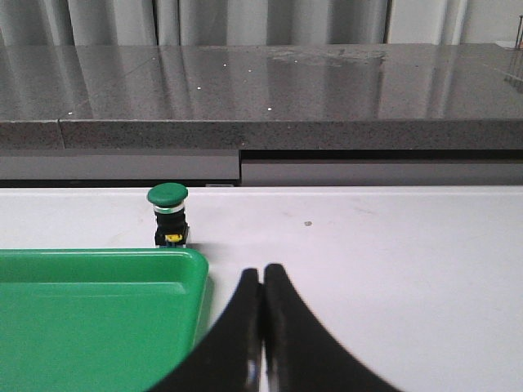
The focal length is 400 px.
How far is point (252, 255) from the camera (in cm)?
42.4
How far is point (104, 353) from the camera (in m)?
0.32
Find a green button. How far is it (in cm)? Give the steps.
Position in the image: (169, 193)
Edge pixels: (147, 195), (187, 195)
Size in pixels = 187 − 147 = 40 px
Real size ≈ 3.7 cm
Distance from the camera = focal length × real size / size in pixels = 400 × 3.7 / 40 = 37.0 cm
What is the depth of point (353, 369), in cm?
6.6
